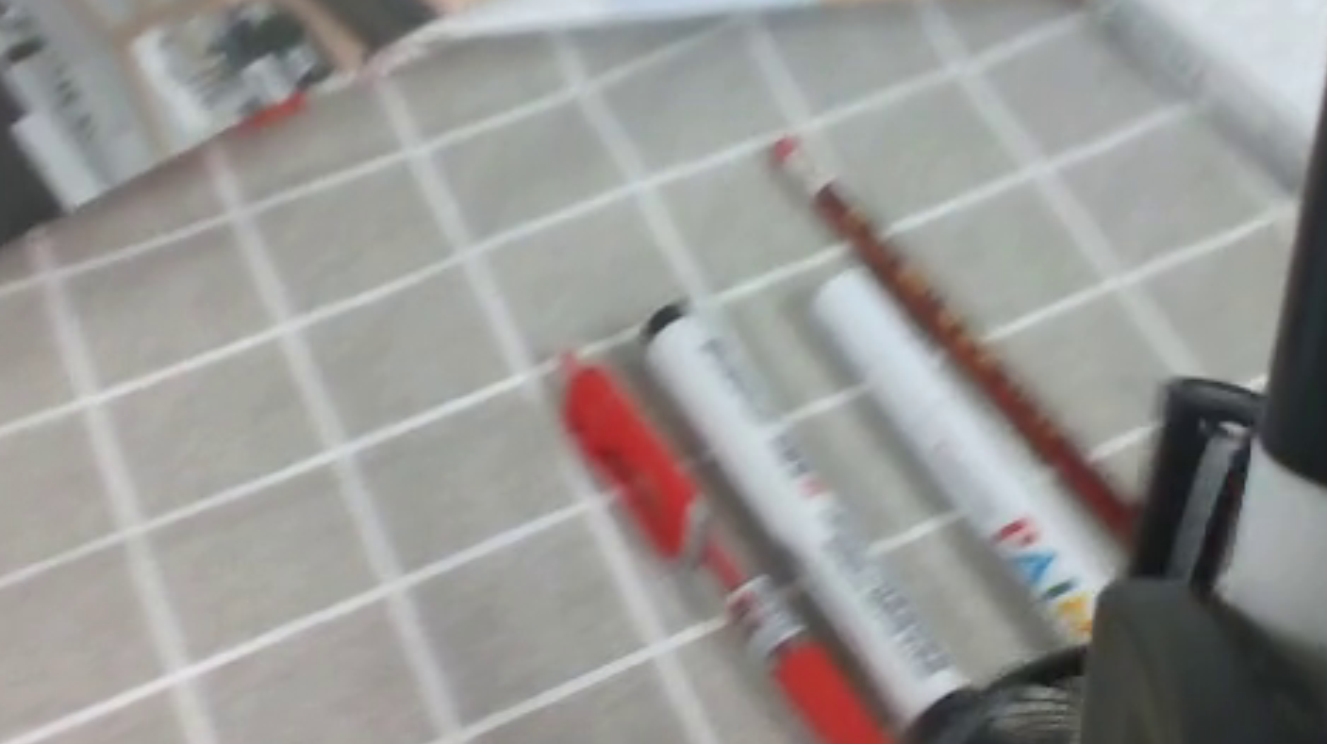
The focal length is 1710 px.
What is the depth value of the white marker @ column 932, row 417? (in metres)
0.399 m
